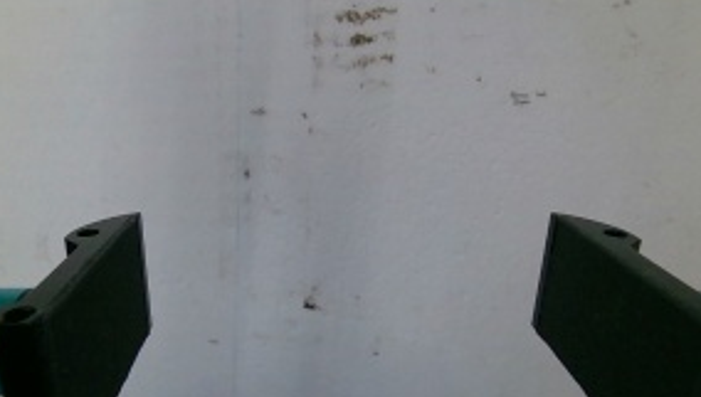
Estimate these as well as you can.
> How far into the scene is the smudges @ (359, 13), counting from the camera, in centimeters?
26.5
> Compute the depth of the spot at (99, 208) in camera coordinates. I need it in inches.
11.0
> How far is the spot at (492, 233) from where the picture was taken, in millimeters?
270
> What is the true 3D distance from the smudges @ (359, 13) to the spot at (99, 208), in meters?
0.169
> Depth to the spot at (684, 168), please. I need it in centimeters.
26.4
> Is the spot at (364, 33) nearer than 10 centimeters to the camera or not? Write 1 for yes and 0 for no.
0
